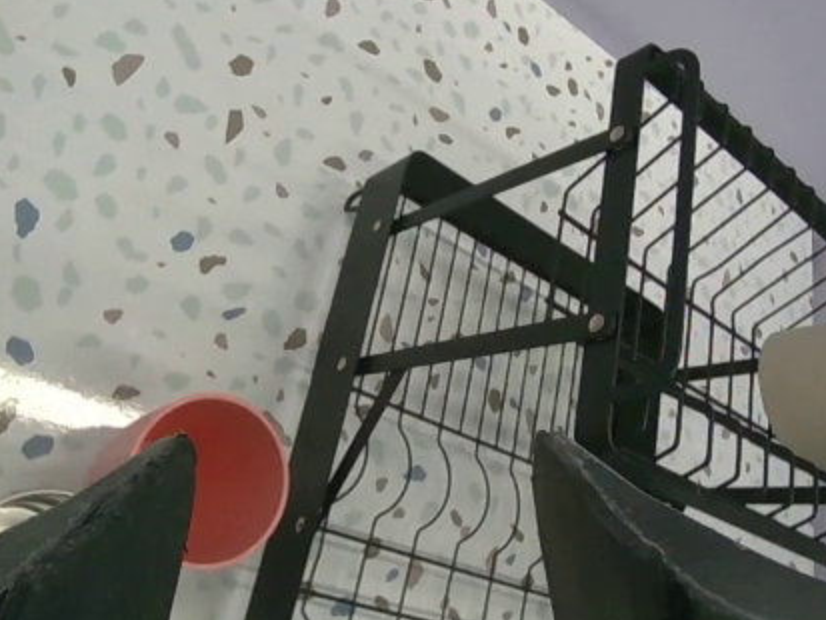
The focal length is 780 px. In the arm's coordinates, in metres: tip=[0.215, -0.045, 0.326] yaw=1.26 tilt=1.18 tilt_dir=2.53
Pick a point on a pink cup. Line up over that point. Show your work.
Pink cup: pixel (243, 465)
Spot straight below the gripper: (23, 483)
Offset right in the picture ≈ 0.085 m
Offset up in the picture ≈ 0.010 m
Picture right, in the arm's axes = (cos(yaw), sin(yaw)) = (cos(1.26), sin(1.26)) = (0.306, 0.952)
Picture up, in the arm's axes = (-sin(yaw), cos(yaw)) = (-0.952, 0.306)
Move = offset right × picture right + offset up × picture up = 0.085 × (0.306, 0.952) + 0.010 × (-0.952, 0.306) = (0.016, 0.084) m
Goal = tip + move = (0.215, -0.045) + (0.016, 0.084) = (0.231, 0.039) m
Length of the move = √(0.016² + 0.084²) = 0.086 m
Already lined up (within 0.02 m)? 0.086 ≥ 0.02, so no
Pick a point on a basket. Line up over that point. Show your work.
Basket: pixel (607, 319)
Spot straight below the gripper: (23, 483)
Offset right in the picture ≈ 0.166 m
Offset up in the picture ≈ 0.063 m
Picture right, in the arm's axes = (cos(yaw), sin(yaw)) = (cos(1.26), sin(1.26)) = (0.306, 0.952)
Picture up, in the arm's axes = (-sin(yaw), cos(yaw)) = (-0.952, 0.306)
Move = offset right × picture right + offset up × picture up = 0.166 × (0.306, 0.952) + 0.063 × (-0.952, 0.306) = (-0.009, 0.177) m
Goal = tip + move = (0.215, -0.045) + (-0.009, 0.177) = (0.206, 0.132) m
Length of the move = √((-0.009)² + 0.177²) = 0.177 m
Already lined up (within 0.02 m)? 0.177 ≥ 0.02, so no
